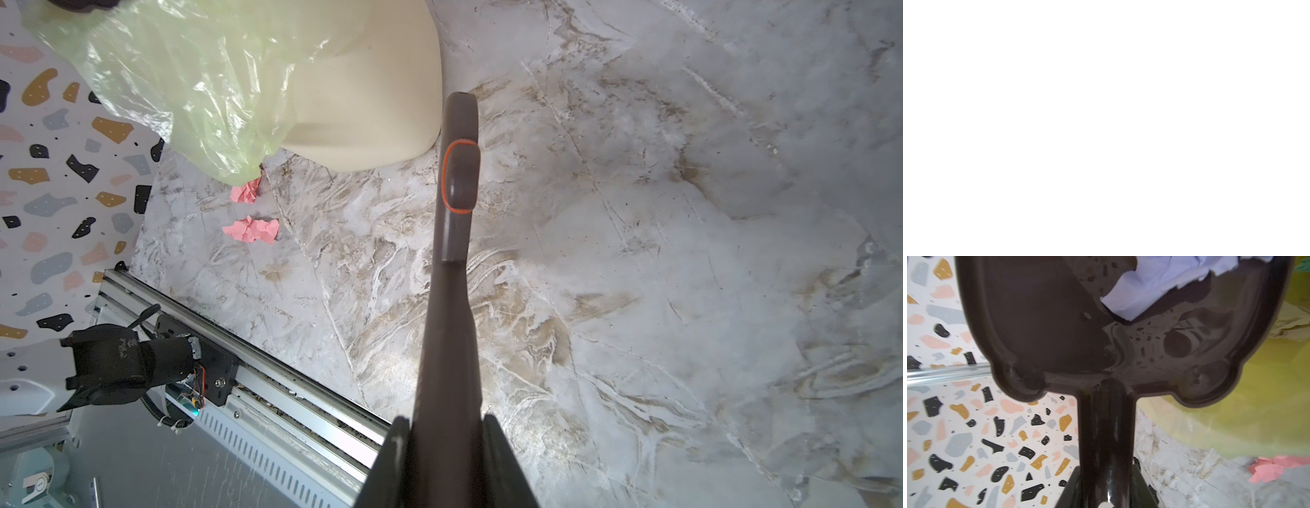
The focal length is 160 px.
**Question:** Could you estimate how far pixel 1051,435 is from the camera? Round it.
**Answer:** 51cm

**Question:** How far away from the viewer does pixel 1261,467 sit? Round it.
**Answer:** 27cm

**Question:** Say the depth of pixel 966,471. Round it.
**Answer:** 38cm

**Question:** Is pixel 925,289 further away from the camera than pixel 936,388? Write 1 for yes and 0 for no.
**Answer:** 0

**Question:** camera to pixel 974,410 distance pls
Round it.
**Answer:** 46cm

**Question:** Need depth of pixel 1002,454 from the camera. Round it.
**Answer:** 43cm

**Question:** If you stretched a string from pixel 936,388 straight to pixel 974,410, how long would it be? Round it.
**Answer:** 12cm

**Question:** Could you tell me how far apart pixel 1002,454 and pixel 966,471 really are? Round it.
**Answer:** 8cm

